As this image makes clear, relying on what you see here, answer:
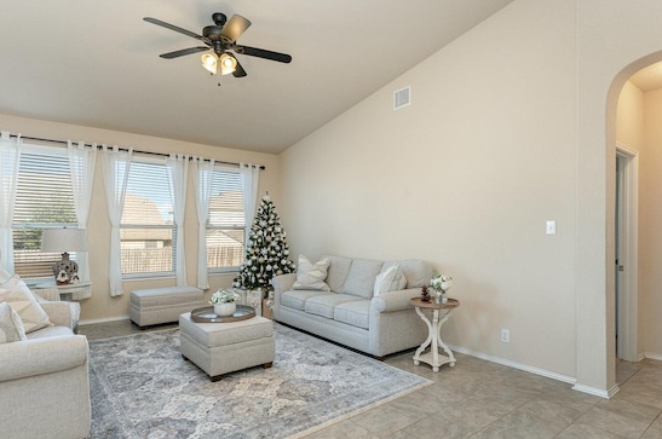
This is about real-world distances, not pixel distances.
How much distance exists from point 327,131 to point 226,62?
10.4 ft

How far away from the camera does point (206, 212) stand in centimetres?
663

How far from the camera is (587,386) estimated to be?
10.5 feet

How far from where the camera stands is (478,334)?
4.17 metres

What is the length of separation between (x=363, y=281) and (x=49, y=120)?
185 inches

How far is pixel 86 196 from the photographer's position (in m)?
5.64

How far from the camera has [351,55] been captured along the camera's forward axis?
458cm

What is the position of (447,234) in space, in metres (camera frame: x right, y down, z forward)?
(1.36, 0.17, 4.53)

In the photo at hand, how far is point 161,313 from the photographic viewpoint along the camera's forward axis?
17.9 ft

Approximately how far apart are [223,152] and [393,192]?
10.8ft

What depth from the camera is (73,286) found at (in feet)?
16.2

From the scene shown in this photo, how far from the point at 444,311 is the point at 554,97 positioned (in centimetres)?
249

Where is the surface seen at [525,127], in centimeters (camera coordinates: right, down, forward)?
(193, -91, 381)

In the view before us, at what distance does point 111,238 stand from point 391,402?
4.71 meters

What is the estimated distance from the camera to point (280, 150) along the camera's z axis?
7.39m

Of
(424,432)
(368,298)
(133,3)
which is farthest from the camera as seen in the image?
(368,298)

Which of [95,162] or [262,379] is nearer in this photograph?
[262,379]

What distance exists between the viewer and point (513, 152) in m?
3.91

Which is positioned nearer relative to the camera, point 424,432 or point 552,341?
point 424,432

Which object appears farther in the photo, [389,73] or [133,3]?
[389,73]

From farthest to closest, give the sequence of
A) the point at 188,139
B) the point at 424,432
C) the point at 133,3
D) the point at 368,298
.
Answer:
the point at 188,139
the point at 368,298
the point at 133,3
the point at 424,432

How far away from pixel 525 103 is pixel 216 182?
195 inches

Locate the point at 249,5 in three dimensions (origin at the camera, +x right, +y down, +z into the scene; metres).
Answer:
(-0.73, -1.95, 3.64)
